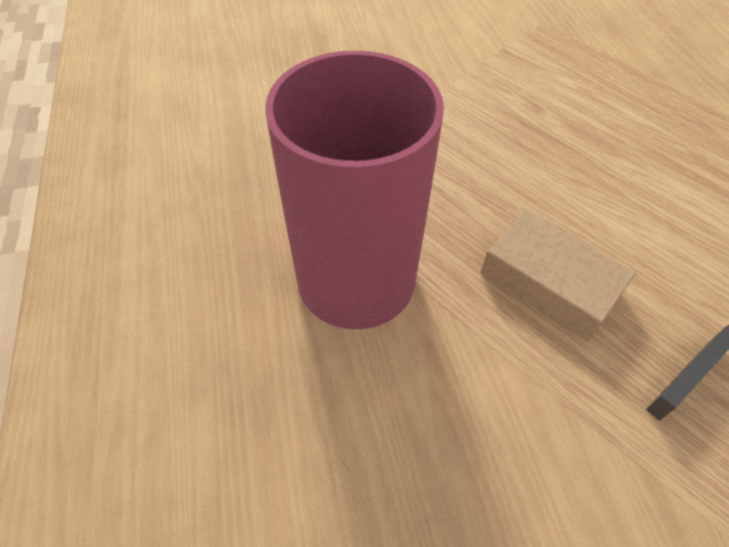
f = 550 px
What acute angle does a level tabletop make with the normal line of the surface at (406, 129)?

0 deg

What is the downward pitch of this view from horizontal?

55 deg

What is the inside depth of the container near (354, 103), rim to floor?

14 cm

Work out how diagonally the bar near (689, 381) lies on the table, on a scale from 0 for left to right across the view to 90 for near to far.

40 deg

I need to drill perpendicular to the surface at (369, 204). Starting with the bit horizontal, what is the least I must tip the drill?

0 deg

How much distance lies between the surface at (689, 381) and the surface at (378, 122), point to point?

23 cm

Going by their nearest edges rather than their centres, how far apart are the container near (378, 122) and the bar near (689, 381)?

15 cm

